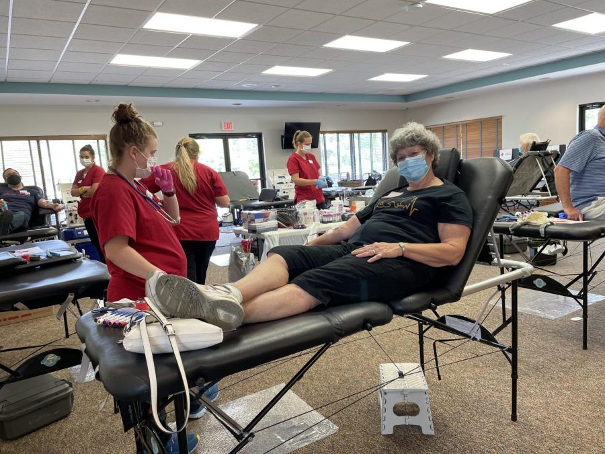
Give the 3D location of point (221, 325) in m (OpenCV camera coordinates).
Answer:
(-0.21, 0.26, 1.14)

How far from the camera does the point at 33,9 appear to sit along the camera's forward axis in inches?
144

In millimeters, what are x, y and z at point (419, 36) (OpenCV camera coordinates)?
(1437, -2344, 5309)

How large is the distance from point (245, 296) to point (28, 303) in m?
0.95

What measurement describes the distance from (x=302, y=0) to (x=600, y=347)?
3507mm

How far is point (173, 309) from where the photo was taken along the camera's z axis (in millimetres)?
1090

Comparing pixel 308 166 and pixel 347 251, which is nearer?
pixel 347 251

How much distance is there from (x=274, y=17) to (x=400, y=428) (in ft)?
12.9

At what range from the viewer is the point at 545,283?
8.00 feet

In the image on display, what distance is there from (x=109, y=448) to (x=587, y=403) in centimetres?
192

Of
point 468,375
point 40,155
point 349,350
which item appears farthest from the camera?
point 40,155

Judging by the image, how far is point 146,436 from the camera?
1151mm

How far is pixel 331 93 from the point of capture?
9055 mm

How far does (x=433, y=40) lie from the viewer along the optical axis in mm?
5496

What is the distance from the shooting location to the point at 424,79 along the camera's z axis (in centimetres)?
825

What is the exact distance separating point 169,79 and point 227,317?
640 cm

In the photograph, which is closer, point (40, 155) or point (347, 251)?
point (347, 251)

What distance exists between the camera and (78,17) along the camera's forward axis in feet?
12.8

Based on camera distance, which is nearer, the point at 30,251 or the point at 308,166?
the point at 30,251

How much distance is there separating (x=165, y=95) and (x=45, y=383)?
6260 mm

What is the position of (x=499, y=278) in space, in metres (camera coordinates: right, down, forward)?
(0.74, 0.19, 1.61)

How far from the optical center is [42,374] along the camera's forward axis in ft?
6.15

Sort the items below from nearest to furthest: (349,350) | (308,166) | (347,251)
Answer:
(347,251)
(349,350)
(308,166)
